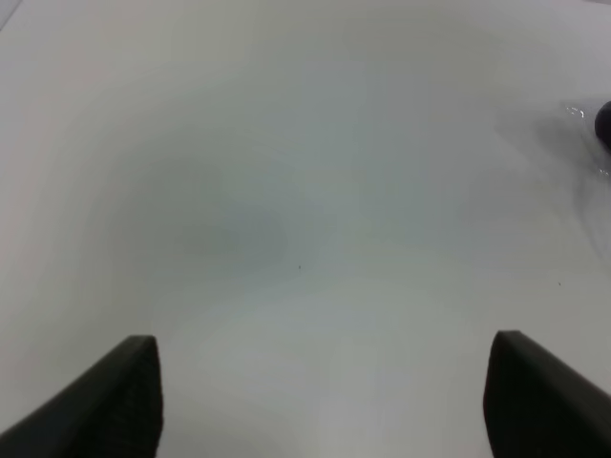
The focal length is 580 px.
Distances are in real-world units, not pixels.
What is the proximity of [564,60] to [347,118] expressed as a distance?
0.792 ft

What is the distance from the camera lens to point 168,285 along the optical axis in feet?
1.232

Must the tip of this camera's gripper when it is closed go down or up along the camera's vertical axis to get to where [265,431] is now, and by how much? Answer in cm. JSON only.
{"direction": "down", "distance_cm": 8.1}

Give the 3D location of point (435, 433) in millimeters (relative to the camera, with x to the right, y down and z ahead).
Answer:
(71, 115, 332)

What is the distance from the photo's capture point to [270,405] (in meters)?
0.333

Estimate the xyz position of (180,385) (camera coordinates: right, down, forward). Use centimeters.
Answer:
(-7.5, 8.9, 33.6)

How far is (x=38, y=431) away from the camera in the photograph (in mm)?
85

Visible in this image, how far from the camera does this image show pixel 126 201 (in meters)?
0.415

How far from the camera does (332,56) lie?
0.543 m

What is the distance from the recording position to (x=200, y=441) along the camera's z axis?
318 mm

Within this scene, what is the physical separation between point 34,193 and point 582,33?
0.541 metres

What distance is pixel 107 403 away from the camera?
0.101 m

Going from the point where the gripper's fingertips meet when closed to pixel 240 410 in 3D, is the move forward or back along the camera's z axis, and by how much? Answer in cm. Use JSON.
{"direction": "forward", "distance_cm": 20.7}

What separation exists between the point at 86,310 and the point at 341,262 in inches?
6.56

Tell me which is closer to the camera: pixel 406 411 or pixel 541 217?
pixel 406 411

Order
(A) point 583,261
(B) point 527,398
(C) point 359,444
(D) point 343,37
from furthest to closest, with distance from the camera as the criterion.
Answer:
1. (D) point 343,37
2. (A) point 583,261
3. (C) point 359,444
4. (B) point 527,398

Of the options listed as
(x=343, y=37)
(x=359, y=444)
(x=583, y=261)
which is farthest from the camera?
(x=343, y=37)

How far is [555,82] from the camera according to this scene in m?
0.547

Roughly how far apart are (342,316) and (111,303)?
0.478 ft

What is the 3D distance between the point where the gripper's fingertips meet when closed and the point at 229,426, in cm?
22.0

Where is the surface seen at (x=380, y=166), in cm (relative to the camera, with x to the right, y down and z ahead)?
(5.6, -5.3, 46.0)

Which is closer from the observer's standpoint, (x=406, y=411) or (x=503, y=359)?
(x=503, y=359)

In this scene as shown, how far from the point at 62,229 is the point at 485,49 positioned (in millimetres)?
420

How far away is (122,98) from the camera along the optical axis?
0.482m

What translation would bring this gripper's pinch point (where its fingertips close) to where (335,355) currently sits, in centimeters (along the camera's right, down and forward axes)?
(1.2, 4.5, 23.3)

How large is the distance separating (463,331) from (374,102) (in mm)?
226

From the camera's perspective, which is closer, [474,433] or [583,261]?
[474,433]
